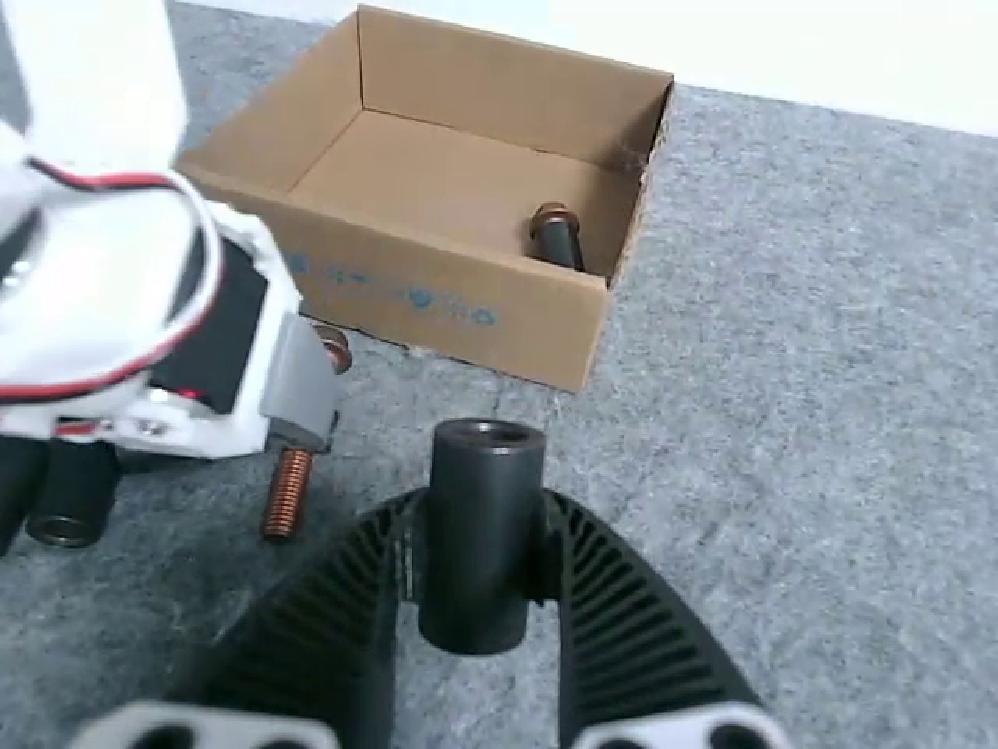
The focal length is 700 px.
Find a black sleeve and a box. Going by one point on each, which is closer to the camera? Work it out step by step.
Black sleeve: at (481, 523), depth ≈ 11.6 cm
Box: at (470, 305), depth ≈ 23.1 cm
Compare the depths: 11.6 < 23.1
Closer: black sleeve
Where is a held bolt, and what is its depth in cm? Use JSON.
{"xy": [292, 489], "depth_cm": 20.8}
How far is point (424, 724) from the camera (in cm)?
17.6
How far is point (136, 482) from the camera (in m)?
0.213
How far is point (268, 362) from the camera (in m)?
0.154
